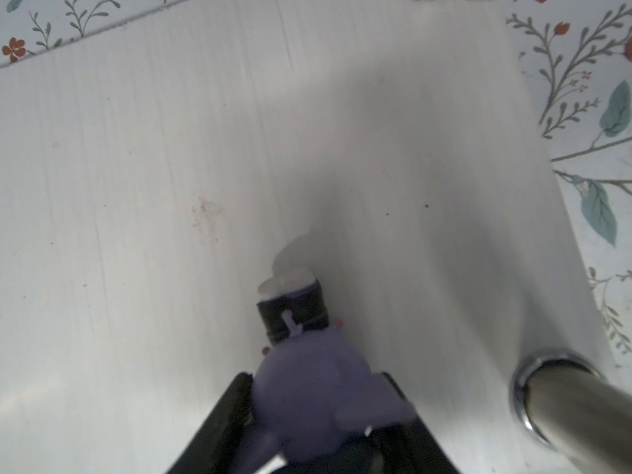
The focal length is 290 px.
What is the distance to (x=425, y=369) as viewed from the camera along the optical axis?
106 millimetres

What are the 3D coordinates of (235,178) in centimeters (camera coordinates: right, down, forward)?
(-3.3, -2.3, 11.6)

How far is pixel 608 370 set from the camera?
99mm

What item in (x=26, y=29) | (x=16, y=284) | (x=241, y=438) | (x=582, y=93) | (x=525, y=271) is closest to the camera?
(x=241, y=438)

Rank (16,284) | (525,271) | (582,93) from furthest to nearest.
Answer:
1. (582,93)
2. (16,284)
3. (525,271)

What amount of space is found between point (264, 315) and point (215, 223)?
4.3 cm

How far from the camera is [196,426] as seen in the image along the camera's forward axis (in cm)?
11.5

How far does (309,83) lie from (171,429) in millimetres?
139

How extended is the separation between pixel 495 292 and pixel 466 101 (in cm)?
6.7

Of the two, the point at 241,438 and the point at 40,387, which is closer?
the point at 241,438

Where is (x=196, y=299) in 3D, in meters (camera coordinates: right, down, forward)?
(-0.048, 0.023, 0.116)

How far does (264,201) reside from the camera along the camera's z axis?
11.5 centimetres

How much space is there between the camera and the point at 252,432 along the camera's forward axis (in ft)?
0.26

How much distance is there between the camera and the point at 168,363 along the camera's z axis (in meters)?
0.12

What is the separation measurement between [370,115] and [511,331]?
0.292ft

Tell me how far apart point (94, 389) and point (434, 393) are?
0.13m

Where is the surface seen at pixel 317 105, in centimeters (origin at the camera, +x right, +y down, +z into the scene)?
(0.0, -5.0, 11.4)

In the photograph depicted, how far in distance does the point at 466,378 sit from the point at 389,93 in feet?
0.33

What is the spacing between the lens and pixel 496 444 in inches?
4.04

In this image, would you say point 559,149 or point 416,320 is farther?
point 559,149

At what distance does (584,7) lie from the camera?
164 mm

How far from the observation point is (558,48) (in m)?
0.17
